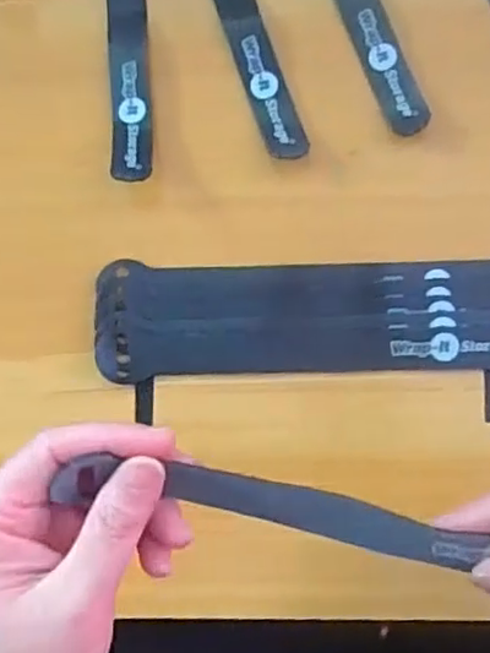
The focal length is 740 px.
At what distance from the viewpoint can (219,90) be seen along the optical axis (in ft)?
1.211

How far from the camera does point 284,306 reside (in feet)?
1.141

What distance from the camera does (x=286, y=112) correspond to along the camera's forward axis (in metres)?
0.360

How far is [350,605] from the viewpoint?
1.092 ft

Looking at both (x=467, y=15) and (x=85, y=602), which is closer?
(x=85, y=602)

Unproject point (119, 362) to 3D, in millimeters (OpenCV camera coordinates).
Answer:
(-58, 17, 347)

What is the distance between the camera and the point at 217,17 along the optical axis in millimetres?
373

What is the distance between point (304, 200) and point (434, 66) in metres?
0.090

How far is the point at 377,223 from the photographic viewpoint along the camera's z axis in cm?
34.8

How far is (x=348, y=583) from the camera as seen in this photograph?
33.6 centimetres

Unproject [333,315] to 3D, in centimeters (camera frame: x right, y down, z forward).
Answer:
(4.1, -0.5, 34.4)

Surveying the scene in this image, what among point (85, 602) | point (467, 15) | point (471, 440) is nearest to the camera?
point (85, 602)

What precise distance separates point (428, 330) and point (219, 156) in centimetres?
13.2

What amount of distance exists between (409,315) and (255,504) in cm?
12.7

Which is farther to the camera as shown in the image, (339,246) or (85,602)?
(339,246)

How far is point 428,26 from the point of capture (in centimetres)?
36.4

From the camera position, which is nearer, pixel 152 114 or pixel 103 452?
pixel 103 452

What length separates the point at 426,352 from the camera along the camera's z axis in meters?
0.336

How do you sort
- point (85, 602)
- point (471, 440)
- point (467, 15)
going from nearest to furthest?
1. point (85, 602)
2. point (471, 440)
3. point (467, 15)

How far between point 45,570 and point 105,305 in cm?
13.5

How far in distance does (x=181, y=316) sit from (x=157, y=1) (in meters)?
0.162

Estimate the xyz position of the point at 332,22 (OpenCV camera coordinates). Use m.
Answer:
(0.043, -0.149, 0.367)

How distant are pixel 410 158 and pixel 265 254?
0.272 ft
